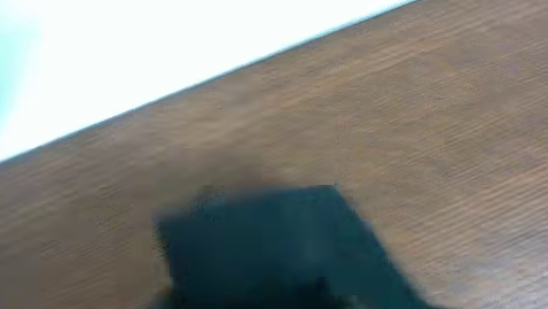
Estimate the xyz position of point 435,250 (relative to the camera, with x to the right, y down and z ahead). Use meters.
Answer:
(0.059, 0.036, 0.137)

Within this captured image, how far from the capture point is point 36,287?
0.437ft

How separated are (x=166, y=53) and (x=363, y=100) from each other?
86 mm

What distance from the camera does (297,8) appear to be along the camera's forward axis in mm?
164

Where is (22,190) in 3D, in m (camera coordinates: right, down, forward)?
(-0.102, 0.014, 0.145)

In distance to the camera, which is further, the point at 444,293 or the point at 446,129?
the point at 446,129

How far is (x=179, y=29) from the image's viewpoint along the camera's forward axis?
0.162 m

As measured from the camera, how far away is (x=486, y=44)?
165 mm

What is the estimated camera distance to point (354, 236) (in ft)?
0.455

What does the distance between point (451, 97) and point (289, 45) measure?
7.1 cm

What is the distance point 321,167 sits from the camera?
0.484ft

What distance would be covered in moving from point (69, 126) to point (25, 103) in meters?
0.022

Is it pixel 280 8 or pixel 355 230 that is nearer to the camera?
pixel 355 230

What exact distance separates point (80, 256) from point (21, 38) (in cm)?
10.0

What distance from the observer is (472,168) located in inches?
5.79

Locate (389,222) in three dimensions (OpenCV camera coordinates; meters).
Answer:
(0.043, 0.026, 0.141)

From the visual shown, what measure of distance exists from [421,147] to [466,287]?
2.14 inches

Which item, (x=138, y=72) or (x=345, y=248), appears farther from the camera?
(x=138, y=72)

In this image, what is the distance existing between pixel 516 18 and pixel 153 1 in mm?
160

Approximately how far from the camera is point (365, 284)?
135 mm

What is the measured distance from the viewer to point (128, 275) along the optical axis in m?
0.135
